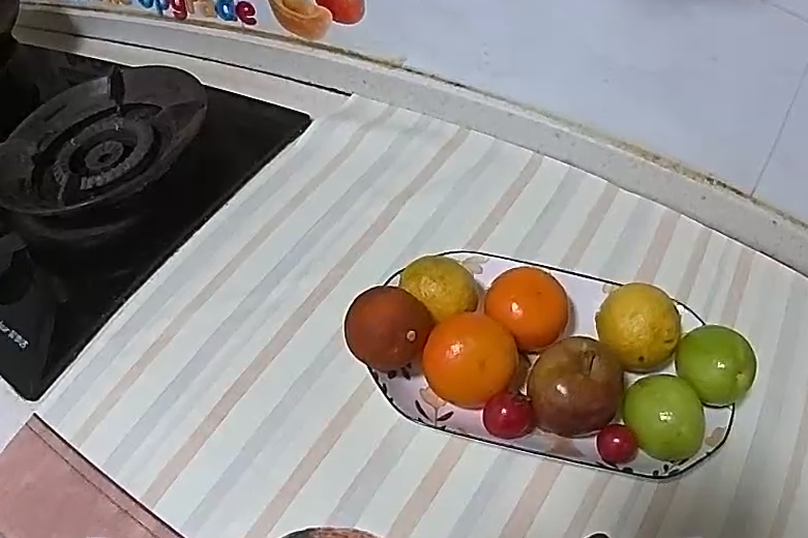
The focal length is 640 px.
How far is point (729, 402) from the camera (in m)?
0.394
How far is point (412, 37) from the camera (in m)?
0.576
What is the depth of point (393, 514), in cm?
41.1
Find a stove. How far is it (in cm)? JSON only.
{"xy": [27, 204], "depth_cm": 54.7}
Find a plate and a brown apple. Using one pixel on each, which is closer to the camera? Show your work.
Plate: at (407, 390), depth ≈ 44.3 cm
Brown apple: at (573, 386), depth ≈ 38.5 cm
Compare the depths: 38.5 < 44.3
Closer: brown apple
